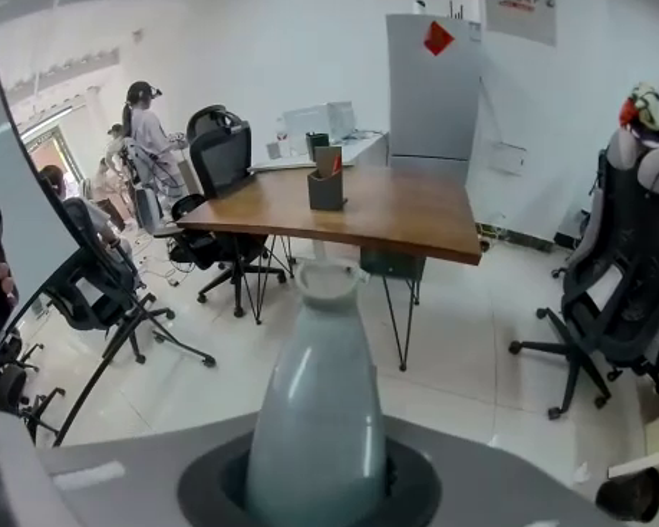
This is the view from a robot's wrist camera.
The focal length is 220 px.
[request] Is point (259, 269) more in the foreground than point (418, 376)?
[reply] nope
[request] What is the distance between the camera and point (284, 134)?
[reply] 110.1 centimetres
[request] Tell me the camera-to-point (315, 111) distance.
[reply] 115.3 centimetres
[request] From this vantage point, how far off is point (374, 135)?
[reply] 154.8 centimetres
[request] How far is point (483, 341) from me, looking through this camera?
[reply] 101.2 centimetres
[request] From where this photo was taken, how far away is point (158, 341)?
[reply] 115.3 centimetres
